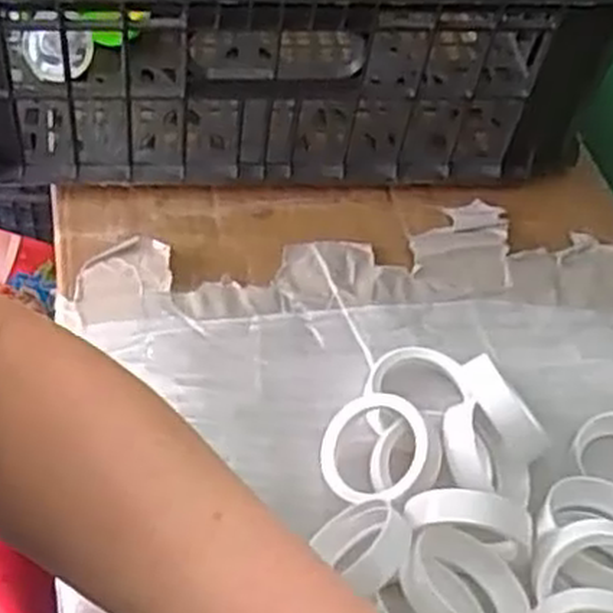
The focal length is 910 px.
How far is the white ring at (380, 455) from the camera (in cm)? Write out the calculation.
Edges: (319, 452), (440, 452)
True span: about 5.5 cm
Span in pixels = 440 - 319 = 121 px
Depth = focal length * true span / span in pixels = 910 * 5.5 / 121 = 41.4 cm
